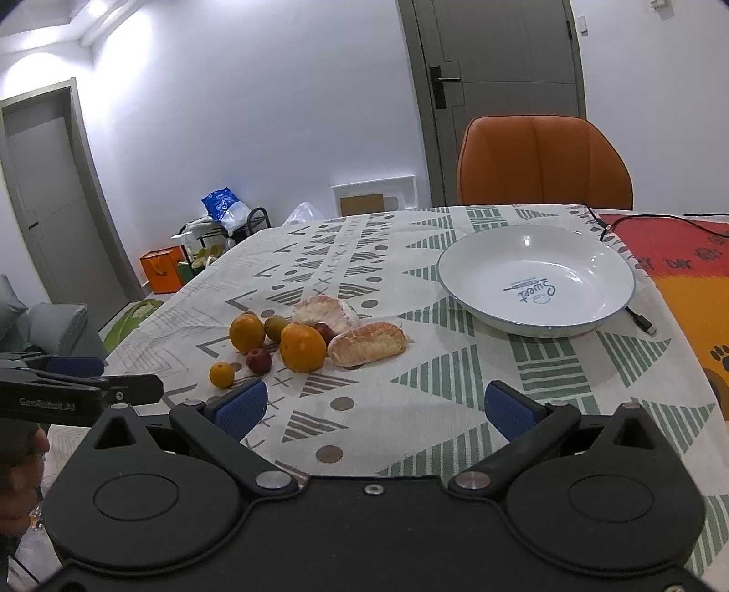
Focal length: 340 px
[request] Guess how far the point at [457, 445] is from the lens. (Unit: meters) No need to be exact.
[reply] about 0.2 m
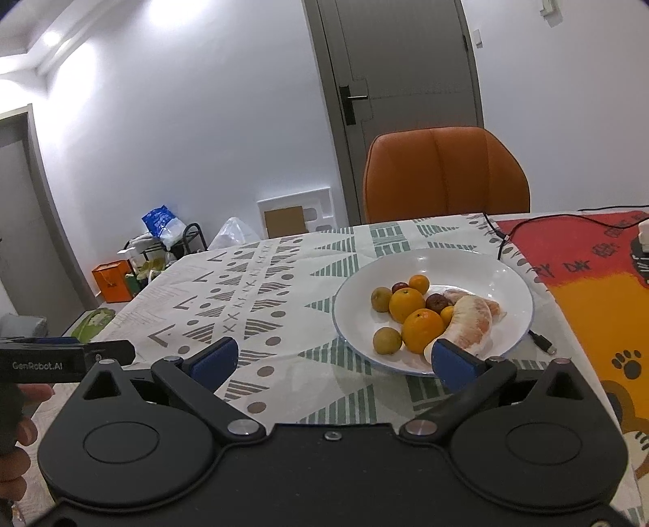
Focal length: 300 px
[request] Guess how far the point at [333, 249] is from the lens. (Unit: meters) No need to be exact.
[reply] about 0.5 m
